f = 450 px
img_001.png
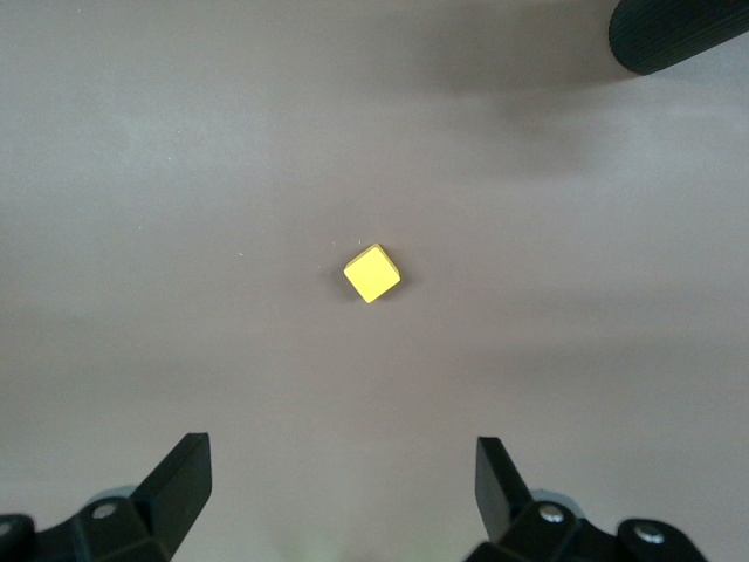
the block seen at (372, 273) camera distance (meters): 0.529
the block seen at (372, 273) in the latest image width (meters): 0.055
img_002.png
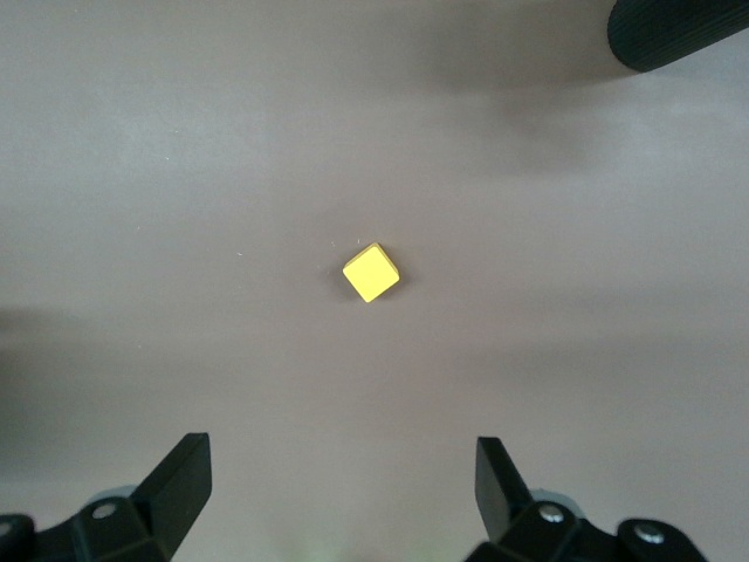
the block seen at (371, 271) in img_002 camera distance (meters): 0.527
